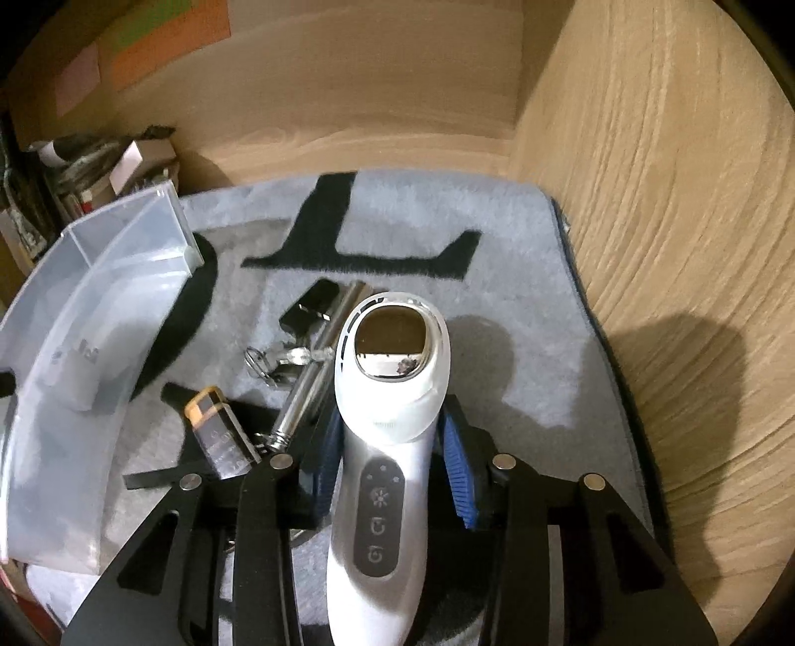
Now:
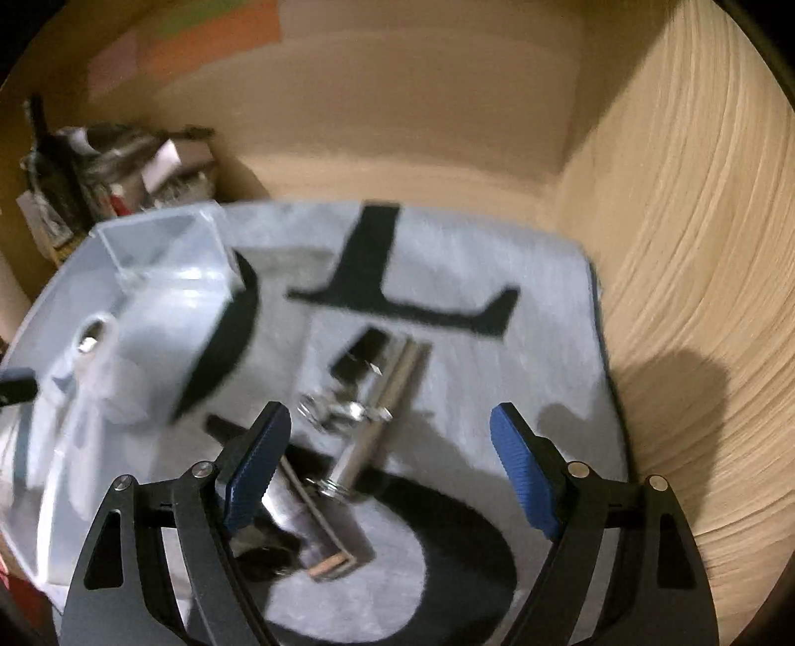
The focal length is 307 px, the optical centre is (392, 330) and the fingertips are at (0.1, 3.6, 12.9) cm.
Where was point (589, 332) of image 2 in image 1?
[559, 266]
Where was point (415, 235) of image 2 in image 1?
[370, 195]
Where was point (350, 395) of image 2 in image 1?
[300, 345]
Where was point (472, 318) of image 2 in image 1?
[430, 263]
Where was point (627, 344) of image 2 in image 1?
[602, 266]
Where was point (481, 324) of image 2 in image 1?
[440, 268]
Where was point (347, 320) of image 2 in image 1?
[301, 278]
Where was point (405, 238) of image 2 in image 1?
[360, 199]
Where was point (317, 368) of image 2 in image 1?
[269, 325]
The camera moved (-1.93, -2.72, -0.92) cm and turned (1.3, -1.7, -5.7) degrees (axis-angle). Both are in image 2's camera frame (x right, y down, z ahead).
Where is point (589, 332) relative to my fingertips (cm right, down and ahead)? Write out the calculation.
In image 1: (559, 266)
Lens distortion: too large to triangulate
Depth by eye ≈ 18.0 cm
Right of the camera ≈ 13.5 cm
Down from the camera ≈ 0.1 cm
From the fingertips = (right, down, depth) - fingertips = (13.5, 0.1, 18.0) - (0.1, 3.6, 12.9) = (13.4, -3.5, 5.1) cm
Would the fingertips close on that exact spot? no
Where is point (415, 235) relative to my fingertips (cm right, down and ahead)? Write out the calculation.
In image 1: (370, 195)
Lens distortion: too large to triangulate
Depth by eye ≈ 24.8 cm
Right of the camera ≈ 1.9 cm
Down from the camera ≈ -7.9 cm
From the fingertips = (right, down, depth) - fingertips = (1.9, -7.9, 24.8) - (0.1, 3.6, 12.9) = (1.8, -11.5, 11.9) cm
Would the fingertips close on that exact spot? no
